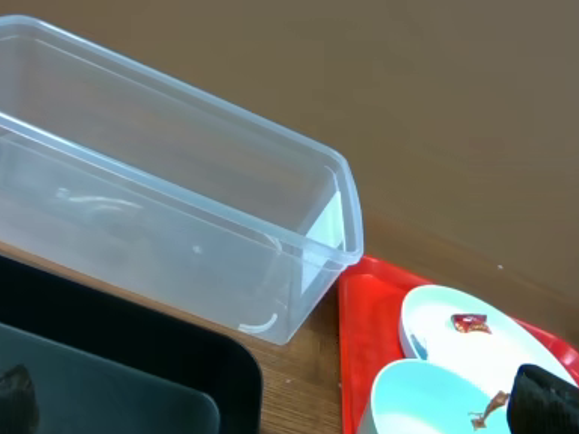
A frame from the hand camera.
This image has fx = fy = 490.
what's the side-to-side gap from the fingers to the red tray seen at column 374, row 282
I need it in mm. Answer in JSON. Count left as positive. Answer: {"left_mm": -97}
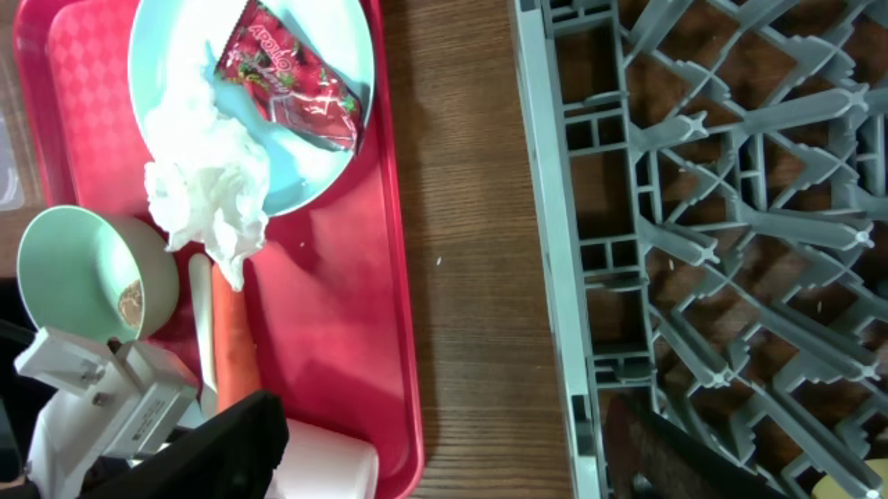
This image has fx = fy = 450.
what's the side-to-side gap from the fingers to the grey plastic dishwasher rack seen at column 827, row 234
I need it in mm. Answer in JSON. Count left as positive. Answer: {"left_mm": -180}
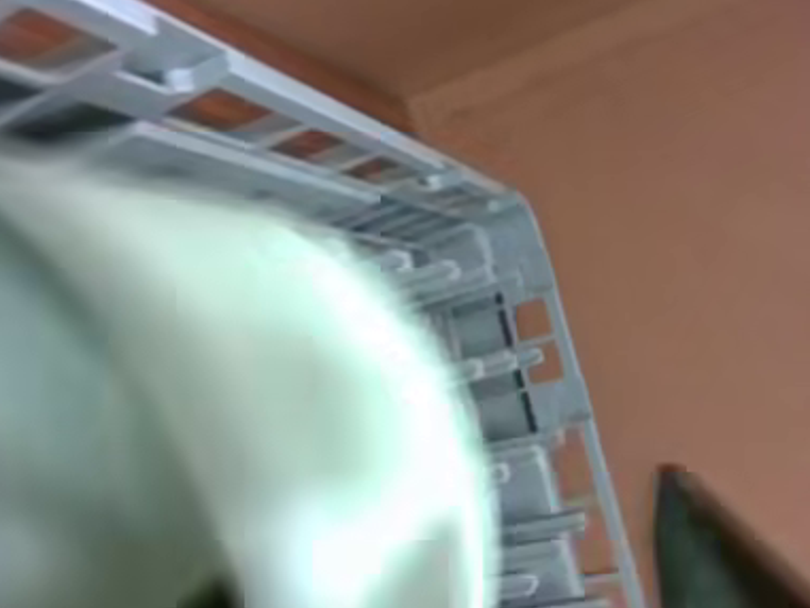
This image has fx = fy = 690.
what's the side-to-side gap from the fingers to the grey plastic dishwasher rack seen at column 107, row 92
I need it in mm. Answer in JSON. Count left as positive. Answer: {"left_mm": 117}
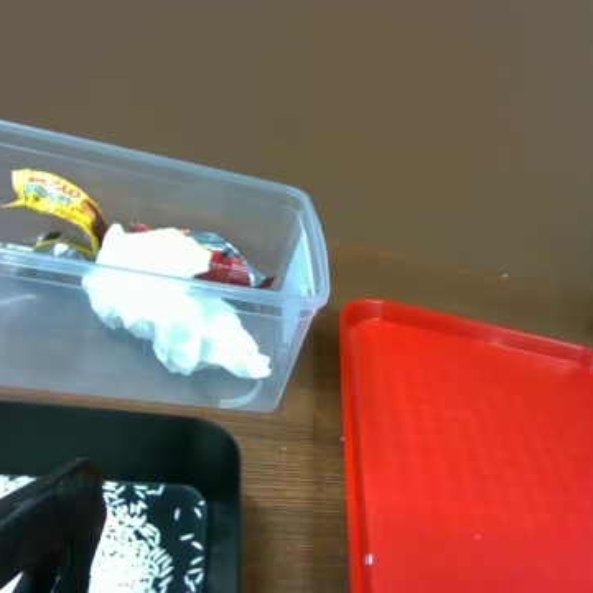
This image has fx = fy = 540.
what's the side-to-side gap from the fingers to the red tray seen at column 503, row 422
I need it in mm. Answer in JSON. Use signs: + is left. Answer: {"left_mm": -107}
